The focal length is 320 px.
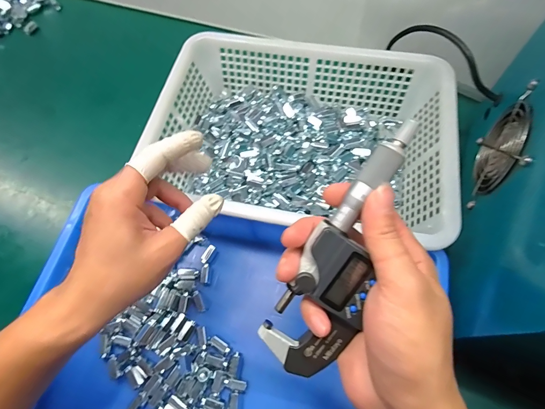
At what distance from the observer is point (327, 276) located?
0.181 m

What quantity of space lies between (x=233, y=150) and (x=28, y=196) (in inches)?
10.65

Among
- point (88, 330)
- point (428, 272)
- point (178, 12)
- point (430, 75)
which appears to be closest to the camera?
point (428, 272)

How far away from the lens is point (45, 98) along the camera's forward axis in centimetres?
45.7

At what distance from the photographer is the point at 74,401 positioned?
29.9 centimetres

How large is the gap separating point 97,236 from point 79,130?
12.65 inches

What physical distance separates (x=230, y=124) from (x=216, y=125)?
0.022 m

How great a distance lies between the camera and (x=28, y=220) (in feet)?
1.275

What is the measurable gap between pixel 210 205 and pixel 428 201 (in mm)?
219

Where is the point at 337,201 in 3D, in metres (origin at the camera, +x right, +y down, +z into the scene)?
(0.039, -0.002, 0.191)

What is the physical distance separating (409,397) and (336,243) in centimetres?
8.0

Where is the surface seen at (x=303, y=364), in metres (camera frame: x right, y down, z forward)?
(0.020, 0.101, 0.199)

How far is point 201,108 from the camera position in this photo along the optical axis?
1.359 feet

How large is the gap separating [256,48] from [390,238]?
0.318 m

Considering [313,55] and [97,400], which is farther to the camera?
[313,55]

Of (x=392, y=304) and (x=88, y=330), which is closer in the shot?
(x=392, y=304)

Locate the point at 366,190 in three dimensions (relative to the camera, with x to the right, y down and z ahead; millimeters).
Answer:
(54, -8, 182)

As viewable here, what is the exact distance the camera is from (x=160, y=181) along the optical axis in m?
0.261

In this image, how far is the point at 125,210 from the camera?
205mm

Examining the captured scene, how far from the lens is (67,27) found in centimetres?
53.3

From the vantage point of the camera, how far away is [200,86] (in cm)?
40.9

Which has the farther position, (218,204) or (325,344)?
(218,204)

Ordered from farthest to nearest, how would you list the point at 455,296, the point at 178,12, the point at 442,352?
1. the point at 178,12
2. the point at 455,296
3. the point at 442,352
